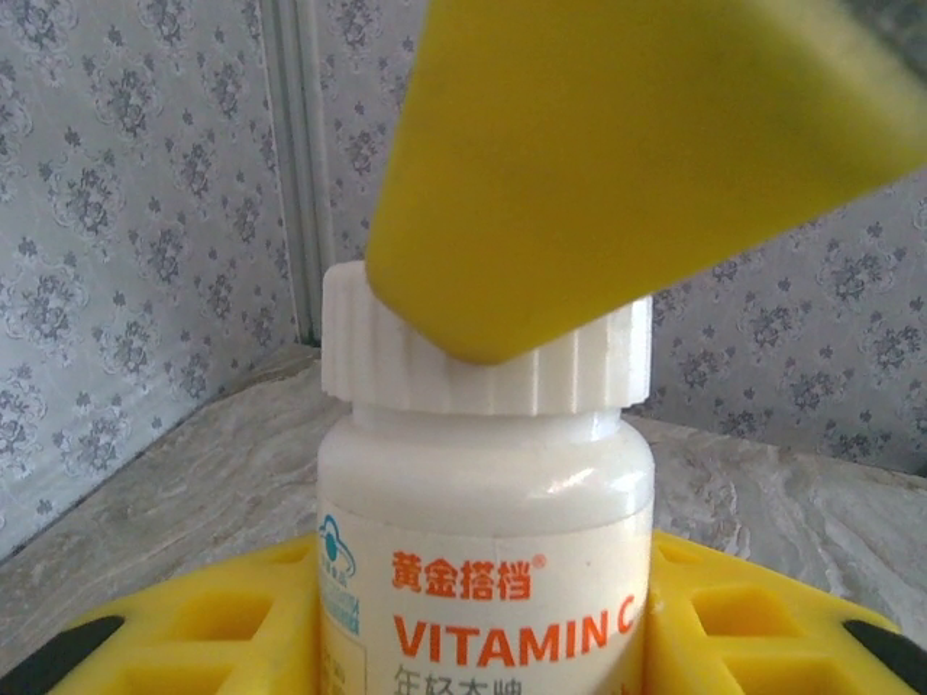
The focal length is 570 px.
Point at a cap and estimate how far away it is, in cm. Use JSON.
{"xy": [378, 361], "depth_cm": 5.9}
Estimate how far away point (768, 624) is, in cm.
7.0
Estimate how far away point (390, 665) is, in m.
0.060
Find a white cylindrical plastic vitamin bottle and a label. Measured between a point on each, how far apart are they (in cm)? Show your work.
White cylindrical plastic vitamin bottle: pixel (487, 491), depth ≈ 5.7 cm
Label: pixel (429, 614), depth ≈ 5.8 cm
Difference in the image plane ≈ 1.4 cm
Depth difference = 5.8 - 5.7 = 0.1 cm
Distance = √(difference in the image plane² + depth difference²) = √(1.4² + 0.1²) = 1.4 cm
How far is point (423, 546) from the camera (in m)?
0.058
